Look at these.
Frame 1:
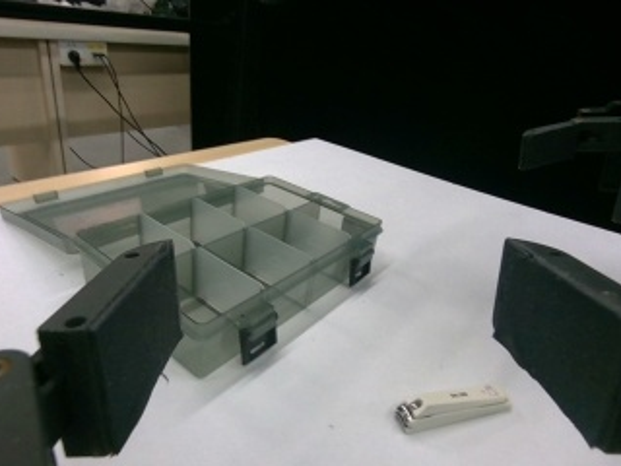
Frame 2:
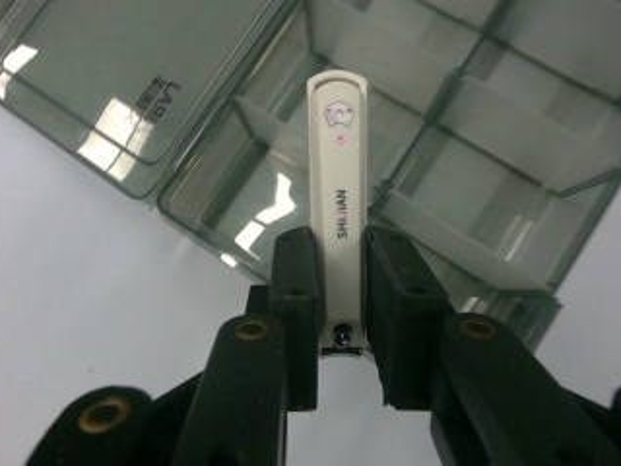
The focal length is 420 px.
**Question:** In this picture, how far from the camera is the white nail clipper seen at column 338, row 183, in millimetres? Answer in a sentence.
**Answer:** The picture puts the white nail clipper seen at column 338, row 183 at a depth of 92 millimeters.

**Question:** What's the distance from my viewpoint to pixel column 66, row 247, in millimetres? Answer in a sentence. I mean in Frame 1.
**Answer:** Pixel column 66, row 247 appears at a camera distance of 297 millimeters.

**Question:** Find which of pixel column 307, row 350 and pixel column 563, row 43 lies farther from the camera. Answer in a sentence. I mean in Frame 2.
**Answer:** Of pixel column 307, row 350 and pixel column 563, row 43, the one farther from the camera is pixel column 563, row 43.

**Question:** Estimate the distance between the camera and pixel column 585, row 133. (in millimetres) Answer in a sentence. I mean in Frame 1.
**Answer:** Judging by eye, pixel column 585, row 133 is 264 millimeters from the camera.

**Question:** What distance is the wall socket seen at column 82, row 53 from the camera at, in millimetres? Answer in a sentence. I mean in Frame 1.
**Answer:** The camera sees the wall socket seen at column 82, row 53 at a depth of 1467 millimeters.

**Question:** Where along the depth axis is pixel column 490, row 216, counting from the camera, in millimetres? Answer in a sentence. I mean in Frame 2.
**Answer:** Pixel column 490, row 216 has a depth from the camera of 181 millimeters.

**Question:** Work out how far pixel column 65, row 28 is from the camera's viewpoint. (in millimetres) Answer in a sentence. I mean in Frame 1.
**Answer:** From where the picture was taken, pixel column 65, row 28 is about 1366 millimeters away.

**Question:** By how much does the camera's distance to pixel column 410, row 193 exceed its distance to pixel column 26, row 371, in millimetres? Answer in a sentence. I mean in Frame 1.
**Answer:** Seen from the camera, pixel column 410, row 193 lies further off than pixel column 26, row 371 by about 485 millimeters.

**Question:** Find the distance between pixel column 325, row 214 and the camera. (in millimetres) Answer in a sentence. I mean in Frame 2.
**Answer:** Seen from the camera, pixel column 325, row 214 lies at a depth of 92 millimeters.

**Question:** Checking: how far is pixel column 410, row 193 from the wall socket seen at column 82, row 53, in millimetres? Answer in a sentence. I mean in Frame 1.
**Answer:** The distance of pixel column 410, row 193 from the wall socket seen at column 82, row 53 is about 1436 millimeters.

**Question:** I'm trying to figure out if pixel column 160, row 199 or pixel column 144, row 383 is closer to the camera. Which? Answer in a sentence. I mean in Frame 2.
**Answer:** Of pixel column 160, row 199 and pixel column 144, row 383, the shallower in depth is pixel column 160, row 199.

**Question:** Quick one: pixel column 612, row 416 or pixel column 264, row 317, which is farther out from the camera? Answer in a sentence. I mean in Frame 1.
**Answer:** For pixel column 264, row 317 versus pixel column 612, row 416, the deeper object is pixel column 264, row 317.

